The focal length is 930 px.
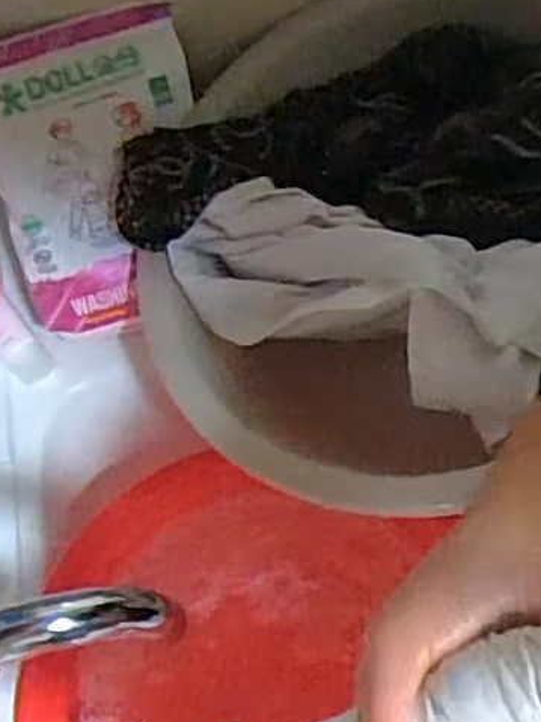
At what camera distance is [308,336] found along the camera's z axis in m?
0.591

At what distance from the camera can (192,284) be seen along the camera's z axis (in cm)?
59.9

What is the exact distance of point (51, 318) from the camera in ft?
2.087

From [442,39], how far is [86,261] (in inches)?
11.04

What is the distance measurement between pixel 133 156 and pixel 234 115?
0.093 metres

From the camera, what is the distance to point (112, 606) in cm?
38.6

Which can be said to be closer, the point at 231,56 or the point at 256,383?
the point at 256,383

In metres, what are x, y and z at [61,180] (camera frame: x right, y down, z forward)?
(-0.138, -0.119, 0.609)

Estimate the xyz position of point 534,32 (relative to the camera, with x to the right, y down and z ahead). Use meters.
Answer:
(0.173, -0.216, 0.610)

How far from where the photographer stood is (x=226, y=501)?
0.660m

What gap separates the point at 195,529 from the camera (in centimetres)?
65.1

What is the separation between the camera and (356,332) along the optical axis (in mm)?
589

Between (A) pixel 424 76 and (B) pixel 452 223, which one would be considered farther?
(A) pixel 424 76

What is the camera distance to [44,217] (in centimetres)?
60.4

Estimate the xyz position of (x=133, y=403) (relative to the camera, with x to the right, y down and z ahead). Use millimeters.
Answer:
(-104, 32, 703)

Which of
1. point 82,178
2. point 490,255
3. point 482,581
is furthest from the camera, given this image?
point 82,178

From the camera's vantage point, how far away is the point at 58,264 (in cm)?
61.4

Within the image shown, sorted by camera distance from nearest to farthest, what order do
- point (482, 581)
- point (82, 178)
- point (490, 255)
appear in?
point (482, 581)
point (490, 255)
point (82, 178)

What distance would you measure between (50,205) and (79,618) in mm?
314

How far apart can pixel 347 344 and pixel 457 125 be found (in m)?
0.151

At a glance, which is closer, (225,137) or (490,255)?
(490,255)

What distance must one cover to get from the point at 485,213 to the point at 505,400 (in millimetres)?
121

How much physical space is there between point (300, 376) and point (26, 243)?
20.4 centimetres
